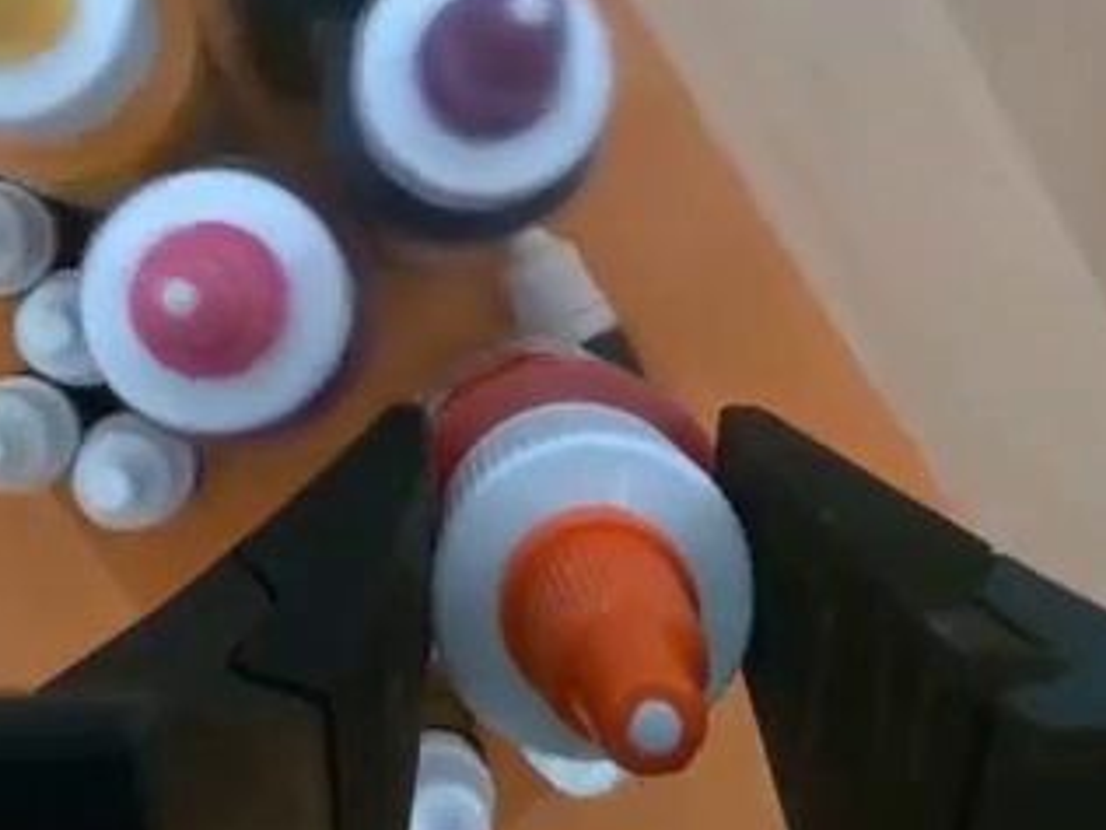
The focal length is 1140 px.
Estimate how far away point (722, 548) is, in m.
0.094
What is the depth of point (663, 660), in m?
0.077
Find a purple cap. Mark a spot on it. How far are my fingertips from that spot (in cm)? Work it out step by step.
Where the fingertips would meet: at (585, 488), depth ≈ 10.9 cm
Purple cap: at (495, 40), depth ≈ 11.2 cm
Forward = object depth - fingertip depth = 11.2 - 10.9 = 0.3 cm
Right of the fingertips ≈ -0.9 cm
Down from the fingertips ≈ -4.4 cm
Straight-line distance = √(forward² + right² + down²) = √(0.3² + (-0.9)² + (-4.4)²) = 4.5 cm
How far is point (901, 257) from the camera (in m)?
0.230
